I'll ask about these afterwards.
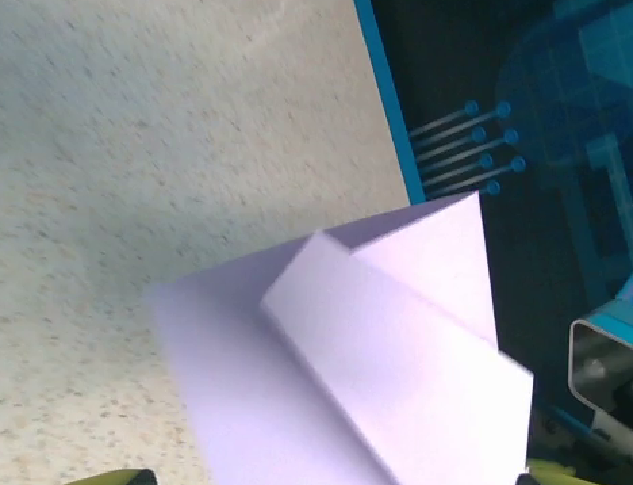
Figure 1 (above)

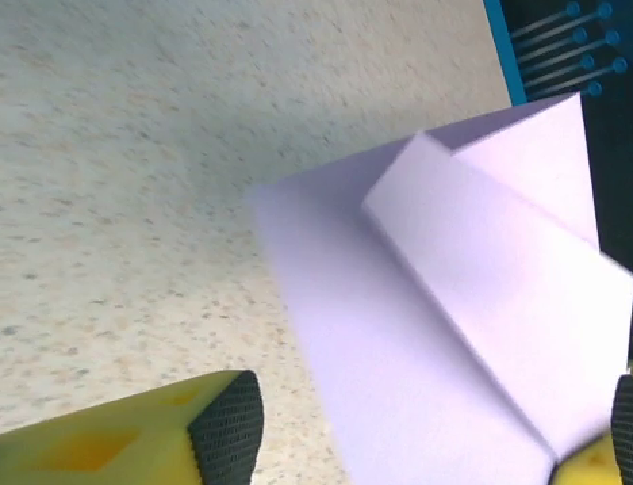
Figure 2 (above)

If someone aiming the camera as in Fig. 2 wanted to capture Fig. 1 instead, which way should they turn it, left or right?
right
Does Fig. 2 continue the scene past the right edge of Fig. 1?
no
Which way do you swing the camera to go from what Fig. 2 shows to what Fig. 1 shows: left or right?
right
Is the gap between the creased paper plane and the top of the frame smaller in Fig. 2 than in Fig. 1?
yes
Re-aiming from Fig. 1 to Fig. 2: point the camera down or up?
down
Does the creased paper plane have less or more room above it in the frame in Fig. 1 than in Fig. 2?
more
